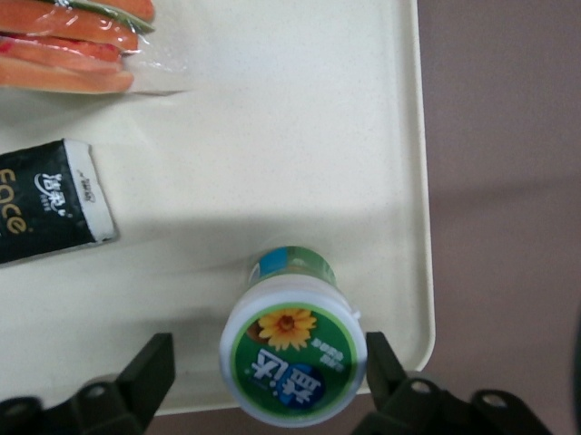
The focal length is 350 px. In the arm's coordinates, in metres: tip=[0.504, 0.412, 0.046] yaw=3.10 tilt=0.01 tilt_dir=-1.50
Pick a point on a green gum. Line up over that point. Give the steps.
Green gum: pixel (292, 357)
Going straight down, the gripper lands at: (272, 337)
Gap right in the image ~ 0.010 m
Gap up in the image ~ 0.007 m, after correcting for the viewing angle (in raw pixels, the point is below the landing spot)
Image right, in the arm's axes = (cos(yaw), sin(yaw)) = (cos(3.10), sin(3.10)) = (-0.999, 0.042)
Image up, in the arm's axes = (-sin(yaw), cos(yaw)) = (-0.042, -0.999)
Move = gap right * image right + gap up * image up = 0.010 * (-0.999, 0.042) + 0.007 * (-0.042, -0.999) = (-0.010, -0.007) m
New position = tip + move = (0.504, 0.412) + (-0.010, -0.007) = (0.494, 0.405) m
Distance to move = sqrt((-0.010)**2 + (-0.007)**2) = 0.012 m
Lined up to begin with (within 0.02 m)? 0.012 < 0.02, so yes
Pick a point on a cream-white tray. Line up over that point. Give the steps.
Cream-white tray: pixel (271, 135)
Going straight down, the gripper lands at: (272, 337)
Gap right in the image ~ -0.002 m
Gap up in the image ~ 0.095 m
Image right, in the arm's axes = (cos(yaw), sin(yaw)) = (cos(3.10), sin(3.10)) = (-0.999, 0.042)
Image up, in the arm's axes = (-sin(yaw), cos(yaw)) = (-0.042, -0.999)
Move = gap right * image right + gap up * image up = -0.002 * (-0.999, 0.042) + 0.095 * (-0.042, -0.999) = (-0.002, -0.095) m
New position = tip + move = (0.504, 0.412) + (-0.002, -0.095) = (0.502, 0.317) m
Distance to move = sqrt((-0.002)**2 + (-0.095)**2) = 0.095 m
Lined up to begin with (within 0.02 m)? 0.095 >= 0.02, so no
